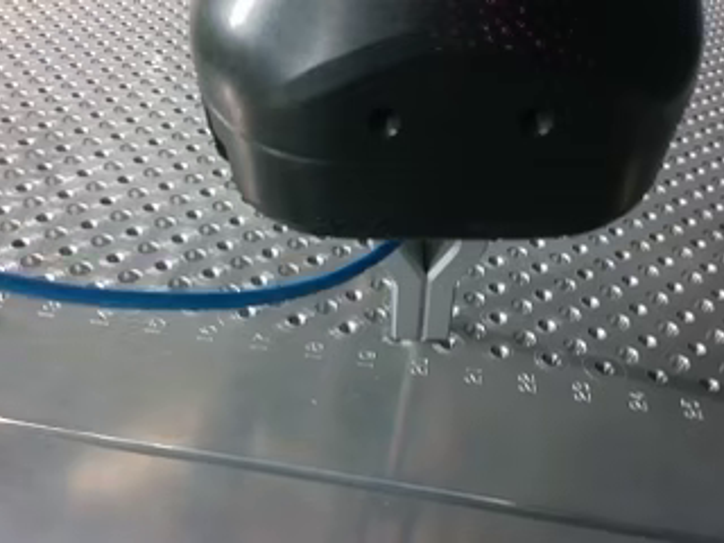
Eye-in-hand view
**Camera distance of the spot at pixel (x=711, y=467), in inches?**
9.0 inches

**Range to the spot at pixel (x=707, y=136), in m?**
0.439 metres

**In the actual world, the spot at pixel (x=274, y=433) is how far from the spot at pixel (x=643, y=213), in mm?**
235 millimetres

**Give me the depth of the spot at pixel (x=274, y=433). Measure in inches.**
8.7 inches

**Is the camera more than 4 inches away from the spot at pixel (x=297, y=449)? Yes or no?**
yes

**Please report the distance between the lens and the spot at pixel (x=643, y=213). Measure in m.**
0.357 metres

